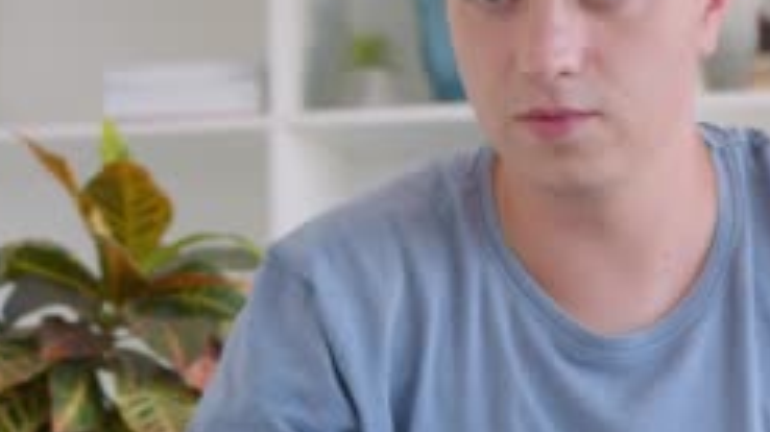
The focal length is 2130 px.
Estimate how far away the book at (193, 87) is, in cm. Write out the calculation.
Endpoints: (102, 94), (262, 87)
Actual size: about 25.8 cm
Size in pixels = sqrt((262 - 102)^2 + (94 - 87)^2) = 160 px
Depth = focal length * actual size / size in pixels = 2130 * 25.8 / 160 = 343.5 cm
